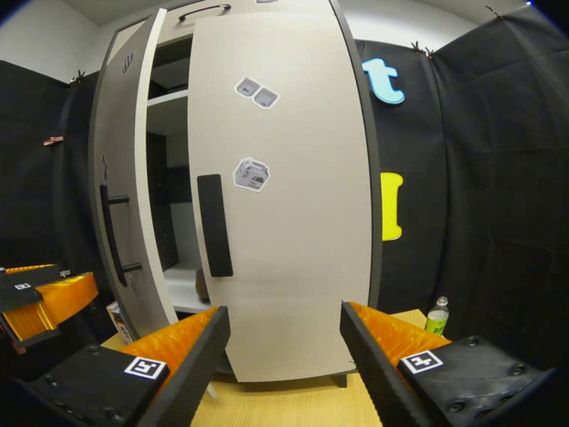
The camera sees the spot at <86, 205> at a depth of 0.64 meters.
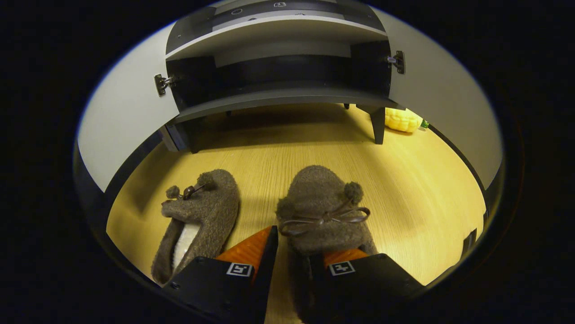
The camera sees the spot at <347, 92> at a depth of 0.24 meters.
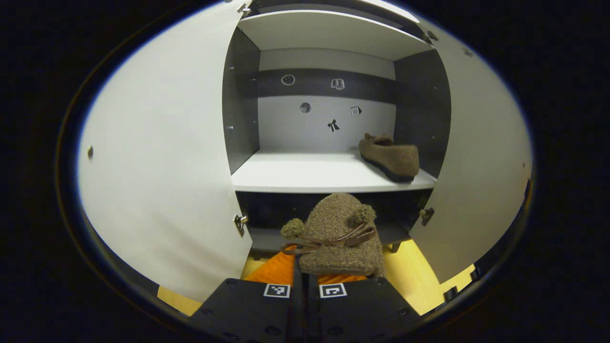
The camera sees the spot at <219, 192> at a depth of 0.23 meters.
